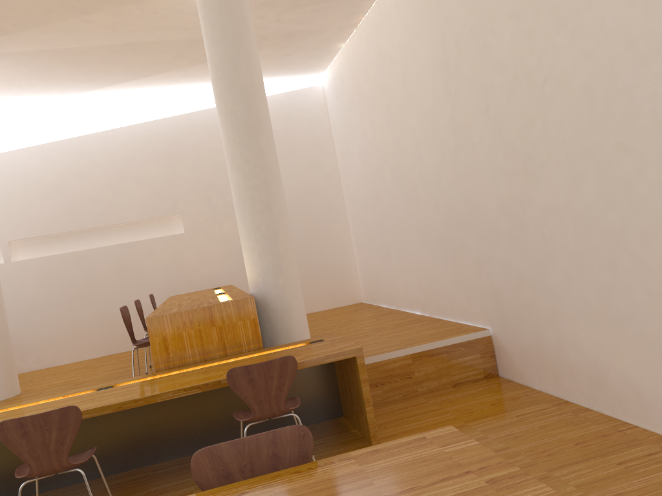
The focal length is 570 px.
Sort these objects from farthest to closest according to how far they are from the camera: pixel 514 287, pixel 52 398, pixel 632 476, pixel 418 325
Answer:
pixel 418 325 > pixel 514 287 > pixel 52 398 > pixel 632 476

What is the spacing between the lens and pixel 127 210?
24.4 ft

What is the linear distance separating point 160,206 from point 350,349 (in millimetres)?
4821

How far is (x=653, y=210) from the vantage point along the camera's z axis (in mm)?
2713

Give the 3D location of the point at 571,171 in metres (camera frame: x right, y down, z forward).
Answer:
(1.36, -0.43, 3.23)

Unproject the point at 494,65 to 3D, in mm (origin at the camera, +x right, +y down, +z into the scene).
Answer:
(1082, -1211, 3801)

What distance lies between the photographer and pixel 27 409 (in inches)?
135

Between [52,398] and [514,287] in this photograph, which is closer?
[52,398]

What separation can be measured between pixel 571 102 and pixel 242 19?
2.74 meters

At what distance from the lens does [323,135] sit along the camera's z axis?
8048 millimetres

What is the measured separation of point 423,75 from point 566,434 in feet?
10.1

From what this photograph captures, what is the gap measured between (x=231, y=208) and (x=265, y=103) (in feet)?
10.4

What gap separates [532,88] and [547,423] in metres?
1.99

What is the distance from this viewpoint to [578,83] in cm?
305

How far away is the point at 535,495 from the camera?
1.30 metres

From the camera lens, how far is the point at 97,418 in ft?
12.5

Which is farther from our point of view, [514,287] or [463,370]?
[463,370]

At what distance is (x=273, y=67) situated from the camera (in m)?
7.23

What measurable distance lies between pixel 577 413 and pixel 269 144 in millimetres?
2973

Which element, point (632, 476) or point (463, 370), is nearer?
point (632, 476)

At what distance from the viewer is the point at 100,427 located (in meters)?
3.82

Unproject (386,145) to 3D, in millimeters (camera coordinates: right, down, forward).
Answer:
(588, -1078, 6032)

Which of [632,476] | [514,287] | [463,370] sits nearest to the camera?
[632,476]
